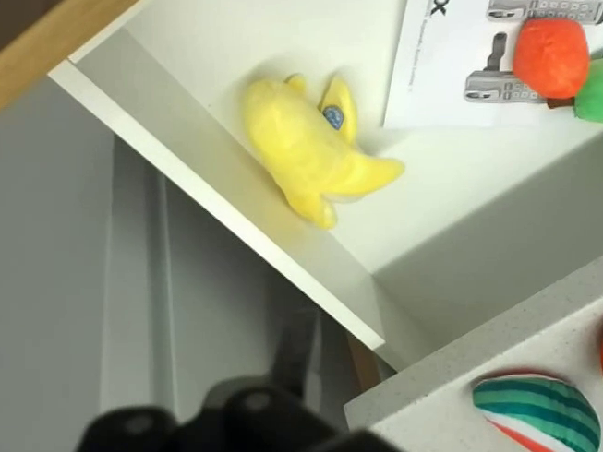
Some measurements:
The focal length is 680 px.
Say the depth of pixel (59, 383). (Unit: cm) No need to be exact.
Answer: About 47 centimetres
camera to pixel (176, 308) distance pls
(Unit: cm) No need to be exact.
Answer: About 54 centimetres
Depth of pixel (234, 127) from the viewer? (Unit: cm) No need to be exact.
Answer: About 49 centimetres
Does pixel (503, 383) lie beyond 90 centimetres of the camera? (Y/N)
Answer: N
